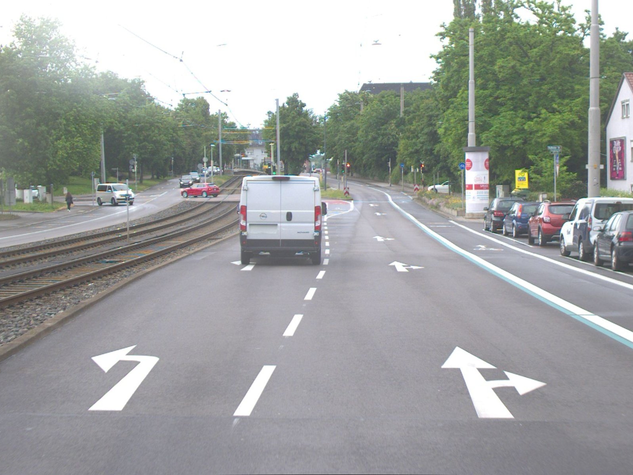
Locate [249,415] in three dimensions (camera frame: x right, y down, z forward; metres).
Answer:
(-0.50, 1.30, 10.01)

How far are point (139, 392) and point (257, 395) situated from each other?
101cm

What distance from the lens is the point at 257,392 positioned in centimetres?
1127

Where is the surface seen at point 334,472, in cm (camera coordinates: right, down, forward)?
(10, 137, 798)

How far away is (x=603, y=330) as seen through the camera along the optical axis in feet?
55.5

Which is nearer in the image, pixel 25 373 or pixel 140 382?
pixel 140 382

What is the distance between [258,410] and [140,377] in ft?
7.16

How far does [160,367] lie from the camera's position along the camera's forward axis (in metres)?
12.8

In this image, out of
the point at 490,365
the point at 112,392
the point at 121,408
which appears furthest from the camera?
the point at 490,365

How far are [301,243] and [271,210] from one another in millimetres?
1073

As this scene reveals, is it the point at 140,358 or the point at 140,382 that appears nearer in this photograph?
the point at 140,382

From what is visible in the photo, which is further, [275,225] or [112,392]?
[275,225]

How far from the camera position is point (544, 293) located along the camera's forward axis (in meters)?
23.8

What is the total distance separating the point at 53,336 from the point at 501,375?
574 cm

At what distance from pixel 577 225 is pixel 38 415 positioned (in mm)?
31646

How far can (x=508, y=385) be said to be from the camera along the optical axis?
1174 centimetres

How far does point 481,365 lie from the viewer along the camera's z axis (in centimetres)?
1314

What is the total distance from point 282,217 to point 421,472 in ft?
81.6

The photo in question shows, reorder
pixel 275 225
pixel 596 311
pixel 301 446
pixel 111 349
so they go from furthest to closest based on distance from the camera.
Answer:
pixel 275 225, pixel 596 311, pixel 111 349, pixel 301 446

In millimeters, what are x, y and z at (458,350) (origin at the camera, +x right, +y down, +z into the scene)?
(1519, 1199, 14454)

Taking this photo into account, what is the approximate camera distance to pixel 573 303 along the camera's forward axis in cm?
2167

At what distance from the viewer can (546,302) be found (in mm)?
21665

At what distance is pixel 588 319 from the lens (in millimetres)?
18448
